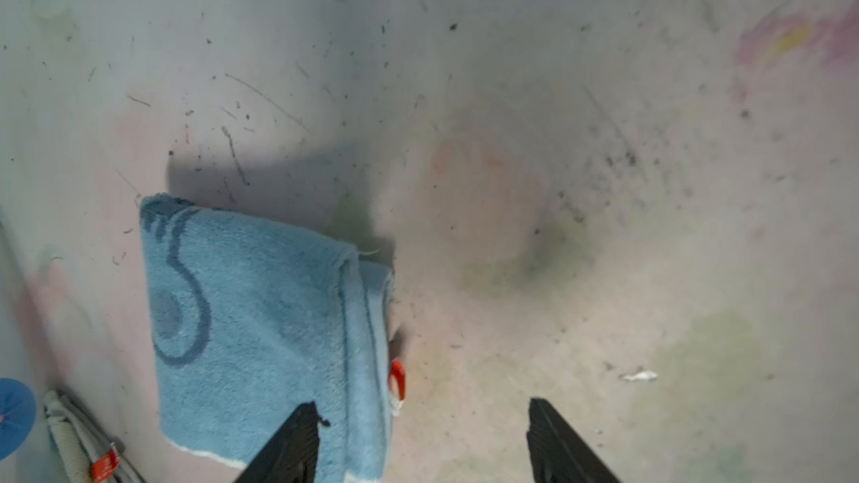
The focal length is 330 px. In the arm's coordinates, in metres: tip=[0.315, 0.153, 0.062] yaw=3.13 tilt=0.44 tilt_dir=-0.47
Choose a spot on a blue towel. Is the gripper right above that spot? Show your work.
Blue towel: pixel (266, 298)
Going straight down, the gripper lands at: (462, 324)
Offset right in the image: about -0.075 m
Offset up in the image: about 0.010 m
Image right, in the arm's axes = (cos(yaw), sin(yaw)) = (cos(3.13), sin(3.13)) = (-1.000, 0.012)
Image up, in the arm's axes = (-sin(yaw), cos(yaw)) = (-0.012, -1.000)
Move = offset right * image right + offset up * image up = -0.075 * (-1.000, 0.012) + 0.010 * (-0.012, -1.000) = (0.075, -0.011) m
Target = tip + move = (0.315, 0.153) + (0.075, -0.011) = (0.390, 0.142) m
Distance to move = sqrt(0.075^2 + (-0.011)^2) = 0.076 m
Lined up (within 0.02 m)? 0.076 >= 0.02, so no
